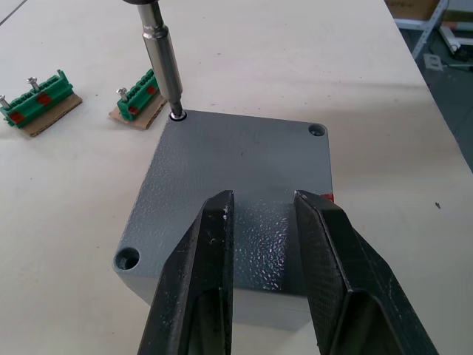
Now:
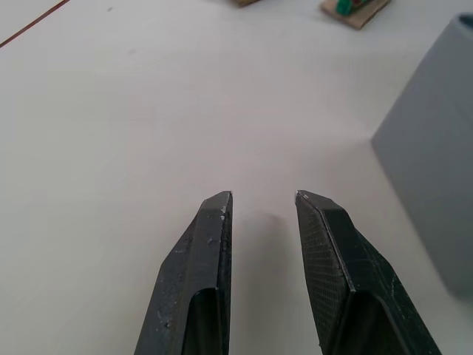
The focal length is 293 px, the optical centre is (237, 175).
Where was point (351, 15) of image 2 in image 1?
[135, 120]
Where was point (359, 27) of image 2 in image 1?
[145, 128]
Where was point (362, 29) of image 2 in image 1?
[149, 128]
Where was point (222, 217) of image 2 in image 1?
on the gripper
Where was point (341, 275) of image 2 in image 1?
on the gripper
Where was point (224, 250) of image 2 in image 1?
on the gripper
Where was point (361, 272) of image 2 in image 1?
on the gripper
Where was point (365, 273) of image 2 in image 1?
on the gripper
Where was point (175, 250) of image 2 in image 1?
on the gripper
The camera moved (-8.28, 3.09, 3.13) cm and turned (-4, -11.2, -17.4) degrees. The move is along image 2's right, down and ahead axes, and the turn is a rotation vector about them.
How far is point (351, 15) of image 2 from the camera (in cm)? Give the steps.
Match in image 1: (135, 120)
Lens distortion: small
Without the rotation = (135, 120) rotated by (4, 11.2, 17.4) degrees = (217, 82)
Shift in x = 217 - 351 = -134 px
Pixels from centre = 217 - 237 = -20 px
Depth = (focal length * move right - pixels from centre * move ahead) / shift = (293 * (-8.28) - (-20) * 3.13) / (-134) = (-2426.04 - (-62.6)) / (-134) = -2363.44 / (-134) = 17.6 cm
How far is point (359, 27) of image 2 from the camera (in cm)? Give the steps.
Match in image 1: (145, 128)
Lens distortion: small
Without the rotation = (145, 128) rotated by (4, 11.2, 17.4) degrees = (224, 93)
Shift in x = 224 - 359 = -135 px
Pixels from centre = 224 - 237 = -13 px
Depth = (focal length * move right - pixels from centre * move ahead) / shift = (293 * (-8.28) - (-13) * 3.13) / (-135) = (-2426.04 - (-40.69)) / (-135) = -2385.35 / (-135) = 17.7 cm
